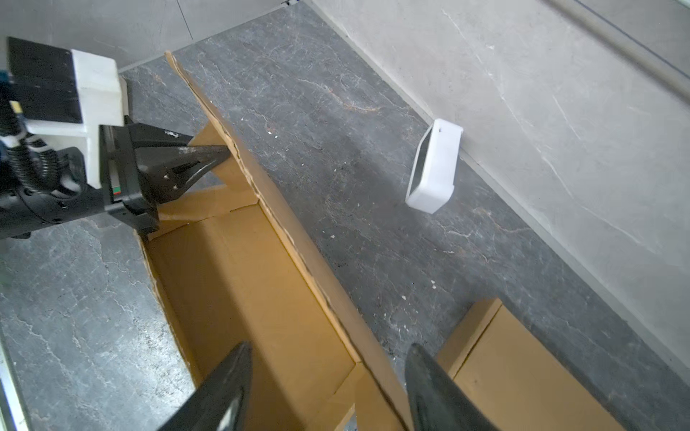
Query: How far does the cardboard located at (245, 282) sit to either side of the jaws in m? Roughly is fine.
Result: 0.11 m to the left
Query: How far forward along the gripper's axis does the cardboard located at (245, 282) sit relative to the gripper's fingertips in m? Roughly is fine.
Result: 0.20 m
